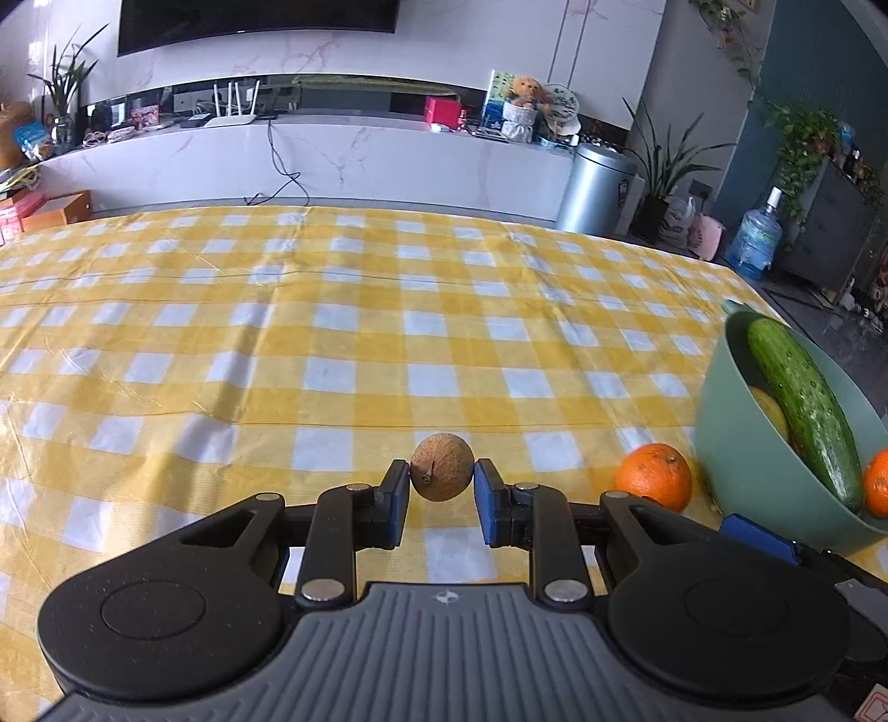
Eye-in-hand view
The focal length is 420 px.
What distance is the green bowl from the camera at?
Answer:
around 16.7 centimetres
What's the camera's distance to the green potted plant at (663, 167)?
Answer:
around 163.9 centimetres
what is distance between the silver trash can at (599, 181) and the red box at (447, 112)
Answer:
around 67.8 centimetres
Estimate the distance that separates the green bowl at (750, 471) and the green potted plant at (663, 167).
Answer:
around 201.9 centimetres
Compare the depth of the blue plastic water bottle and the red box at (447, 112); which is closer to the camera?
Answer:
the red box
